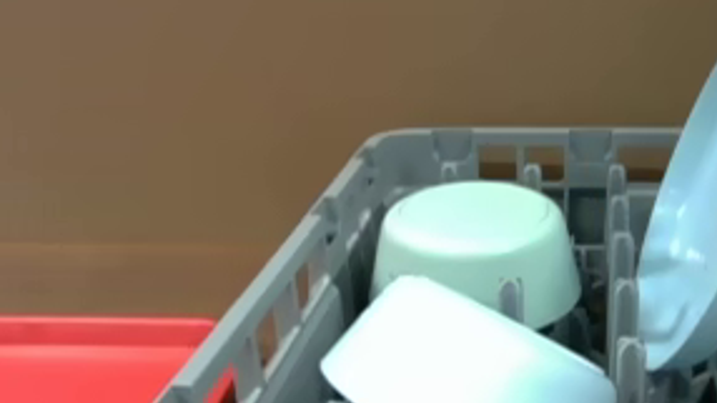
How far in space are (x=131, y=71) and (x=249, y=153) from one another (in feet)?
0.337

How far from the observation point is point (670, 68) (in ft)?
1.779

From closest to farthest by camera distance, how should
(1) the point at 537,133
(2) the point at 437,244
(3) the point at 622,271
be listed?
1. (2) the point at 437,244
2. (3) the point at 622,271
3. (1) the point at 537,133

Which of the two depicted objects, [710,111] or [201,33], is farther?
[201,33]

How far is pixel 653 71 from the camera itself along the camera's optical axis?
21.45 inches

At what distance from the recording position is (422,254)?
0.408 meters

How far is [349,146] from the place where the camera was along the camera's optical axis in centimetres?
61.2

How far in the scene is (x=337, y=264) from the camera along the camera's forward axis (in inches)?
17.86

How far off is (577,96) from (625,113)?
0.036 meters

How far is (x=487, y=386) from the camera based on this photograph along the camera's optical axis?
0.267m

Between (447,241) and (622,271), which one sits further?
(622,271)

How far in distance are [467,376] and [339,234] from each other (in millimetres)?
202

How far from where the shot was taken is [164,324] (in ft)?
1.710

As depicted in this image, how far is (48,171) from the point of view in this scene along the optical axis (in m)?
0.679

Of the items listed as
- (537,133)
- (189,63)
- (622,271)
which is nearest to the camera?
(622,271)

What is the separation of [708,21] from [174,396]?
0.422 meters

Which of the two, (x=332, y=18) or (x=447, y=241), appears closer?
(x=447, y=241)

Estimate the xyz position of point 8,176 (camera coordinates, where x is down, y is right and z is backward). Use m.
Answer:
(-0.018, -0.274, -0.690)

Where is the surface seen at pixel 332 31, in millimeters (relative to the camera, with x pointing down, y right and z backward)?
(-118, -15, -586)

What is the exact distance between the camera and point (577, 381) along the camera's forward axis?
0.915 ft

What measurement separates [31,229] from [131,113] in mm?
144

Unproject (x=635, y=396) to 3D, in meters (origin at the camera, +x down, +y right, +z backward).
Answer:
(0.092, 0.131, -0.366)

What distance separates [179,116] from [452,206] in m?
0.270
